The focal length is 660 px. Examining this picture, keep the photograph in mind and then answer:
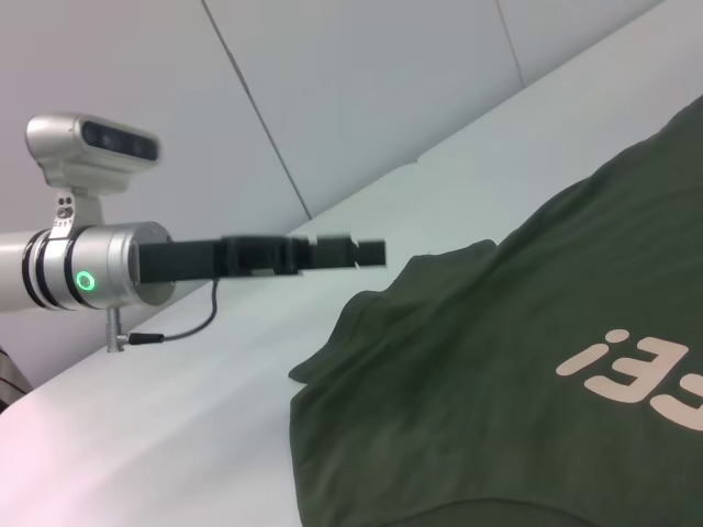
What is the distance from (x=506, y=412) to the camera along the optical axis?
14.90 inches

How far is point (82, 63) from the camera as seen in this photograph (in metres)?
0.74

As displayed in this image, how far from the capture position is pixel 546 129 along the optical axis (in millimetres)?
792

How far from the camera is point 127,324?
0.82m

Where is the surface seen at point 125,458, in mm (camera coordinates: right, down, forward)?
(-188, 156, 543)

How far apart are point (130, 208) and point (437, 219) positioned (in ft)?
1.22

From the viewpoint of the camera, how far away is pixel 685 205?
49.8 centimetres

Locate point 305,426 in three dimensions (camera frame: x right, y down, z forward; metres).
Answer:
(-0.035, 0.109, 0.452)

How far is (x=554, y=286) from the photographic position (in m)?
0.47

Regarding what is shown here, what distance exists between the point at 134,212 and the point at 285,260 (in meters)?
0.47

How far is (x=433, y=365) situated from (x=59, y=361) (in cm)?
54.0

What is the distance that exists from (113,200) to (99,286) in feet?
1.42

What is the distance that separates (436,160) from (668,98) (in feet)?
0.92

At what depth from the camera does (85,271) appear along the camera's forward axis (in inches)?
15.17

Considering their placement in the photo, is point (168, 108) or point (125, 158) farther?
point (168, 108)

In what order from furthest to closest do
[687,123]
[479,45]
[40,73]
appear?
[479,45] > [40,73] > [687,123]

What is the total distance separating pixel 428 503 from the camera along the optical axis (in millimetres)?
340

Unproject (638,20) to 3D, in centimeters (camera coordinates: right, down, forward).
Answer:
(43.2, -37.9, 103.5)

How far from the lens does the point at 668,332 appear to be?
0.38 m

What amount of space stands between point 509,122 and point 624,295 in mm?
492

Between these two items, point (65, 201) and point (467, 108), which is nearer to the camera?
point (65, 201)

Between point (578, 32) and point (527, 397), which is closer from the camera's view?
point (527, 397)

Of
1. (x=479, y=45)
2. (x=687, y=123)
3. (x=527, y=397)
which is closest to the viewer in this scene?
(x=527, y=397)
